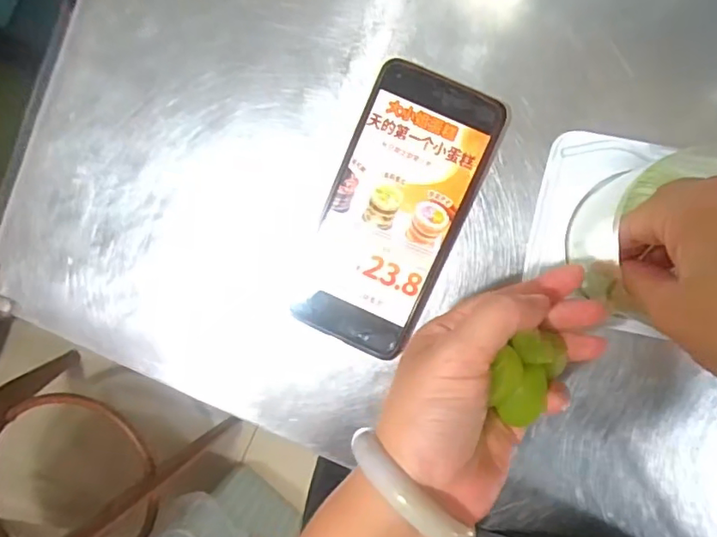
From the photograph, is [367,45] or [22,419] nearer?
[367,45]

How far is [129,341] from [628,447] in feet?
1.01

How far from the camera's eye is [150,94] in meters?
0.35

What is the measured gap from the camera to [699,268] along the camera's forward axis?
0.19 m

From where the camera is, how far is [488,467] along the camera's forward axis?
0.807 ft

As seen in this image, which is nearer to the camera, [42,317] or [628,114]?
[628,114]

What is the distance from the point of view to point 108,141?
0.35 m

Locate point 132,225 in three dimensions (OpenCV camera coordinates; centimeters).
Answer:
(-13.8, -2.7, 35.5)

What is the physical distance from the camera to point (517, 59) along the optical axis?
318 mm

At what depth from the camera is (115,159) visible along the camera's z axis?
352mm

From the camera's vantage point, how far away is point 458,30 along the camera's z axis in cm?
32.0

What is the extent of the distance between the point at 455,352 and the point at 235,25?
236 millimetres

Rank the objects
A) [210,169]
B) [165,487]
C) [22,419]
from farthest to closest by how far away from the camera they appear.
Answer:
[22,419] → [165,487] → [210,169]

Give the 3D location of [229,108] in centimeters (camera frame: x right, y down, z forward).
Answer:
(-7.6, -9.6, 34.3)

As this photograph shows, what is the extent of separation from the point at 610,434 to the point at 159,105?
332 mm

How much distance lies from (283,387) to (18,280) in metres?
0.18

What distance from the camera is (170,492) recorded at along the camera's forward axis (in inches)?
41.02

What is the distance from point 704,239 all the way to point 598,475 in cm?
19.4

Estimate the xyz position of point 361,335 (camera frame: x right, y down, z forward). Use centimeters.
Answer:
(0.2, 4.0, 33.3)

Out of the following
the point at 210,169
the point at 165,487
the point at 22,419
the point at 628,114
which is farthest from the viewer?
the point at 22,419

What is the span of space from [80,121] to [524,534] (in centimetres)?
37.2

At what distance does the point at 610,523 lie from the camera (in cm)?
33.3

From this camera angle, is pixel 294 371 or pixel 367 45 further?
pixel 294 371
